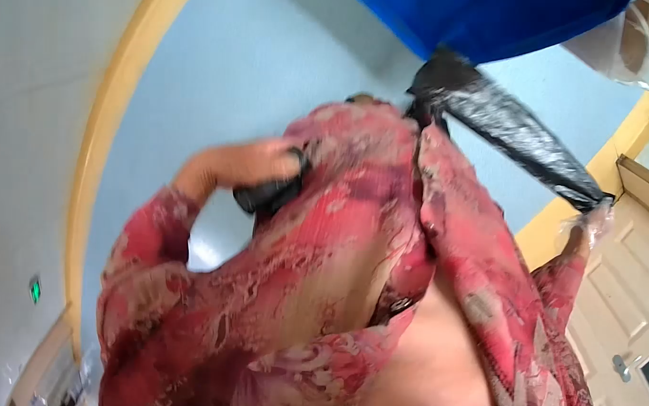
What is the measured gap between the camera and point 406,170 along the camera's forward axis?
283 mm

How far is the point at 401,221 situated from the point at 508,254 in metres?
0.12

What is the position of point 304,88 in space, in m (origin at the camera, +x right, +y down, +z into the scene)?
(-0.085, -0.443, 1.077)

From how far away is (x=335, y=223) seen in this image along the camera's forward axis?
0.23 metres

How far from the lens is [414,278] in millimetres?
179

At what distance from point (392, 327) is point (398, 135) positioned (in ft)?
0.91

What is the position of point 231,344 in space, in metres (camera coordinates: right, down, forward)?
(-0.058, 0.087, 0.158)

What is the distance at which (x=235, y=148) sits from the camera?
1.010 ft

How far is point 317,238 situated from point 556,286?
0.38 m

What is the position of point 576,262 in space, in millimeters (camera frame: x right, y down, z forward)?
(398, 107, 330)

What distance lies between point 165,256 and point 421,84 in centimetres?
40.7

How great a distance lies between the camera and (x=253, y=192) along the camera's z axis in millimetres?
334

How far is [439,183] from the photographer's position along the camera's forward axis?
274 millimetres

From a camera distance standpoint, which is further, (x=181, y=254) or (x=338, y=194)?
(x=181, y=254)

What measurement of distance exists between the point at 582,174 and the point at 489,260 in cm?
37.0

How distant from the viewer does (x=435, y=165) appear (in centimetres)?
30.4

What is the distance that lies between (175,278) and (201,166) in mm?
133

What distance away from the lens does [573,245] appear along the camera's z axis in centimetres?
35.8

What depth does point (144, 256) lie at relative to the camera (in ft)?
0.93
